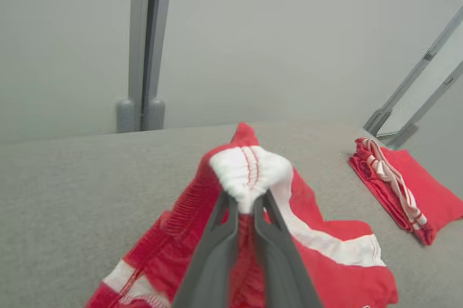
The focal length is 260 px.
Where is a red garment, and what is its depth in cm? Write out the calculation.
Position in the image: (423, 206)
Opposite edges: (356, 147), (444, 225)
Size in pixels = sqrt((444 - 356)^2 + (225 - 147)^2) = 118 px
Actual size: about 17.9 cm
Depth = focal length * actual size / size in pixels = 260 * 17.9 / 118 = 39.4 cm
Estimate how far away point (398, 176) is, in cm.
39.3
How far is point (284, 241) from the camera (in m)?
0.077
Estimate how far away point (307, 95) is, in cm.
86.3
